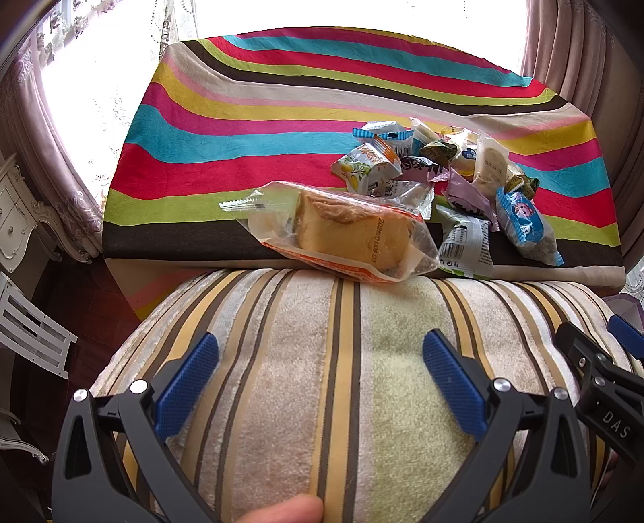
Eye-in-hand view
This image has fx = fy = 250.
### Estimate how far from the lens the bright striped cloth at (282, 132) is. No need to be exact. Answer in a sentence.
The image puts the bright striped cloth at (282, 132) at a depth of 31 centimetres.

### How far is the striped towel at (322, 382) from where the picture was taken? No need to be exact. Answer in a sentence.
Looking through the camera, the striped towel at (322, 382) is about 9 centimetres away.

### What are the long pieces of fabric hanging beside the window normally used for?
They are normally drawn across a window to block light and give privacy.

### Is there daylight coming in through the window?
Yes, bright daylight.

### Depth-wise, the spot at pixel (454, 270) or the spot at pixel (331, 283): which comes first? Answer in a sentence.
Out of the spot at pixel (454, 270) and the spot at pixel (331, 283), closest to the camera is the spot at pixel (331, 283).

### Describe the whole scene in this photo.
A clear plastic package with something golden-brown inside lies beside a pile of small crumpled wrappers on striped fabrics, one brightly colored and one in softer beige tones. Behind them is a bright window with curtains, and pale ornate furniture stands on the left. Black gripper parts with blue pads reach in from the bottom, where a fingertip also shows.

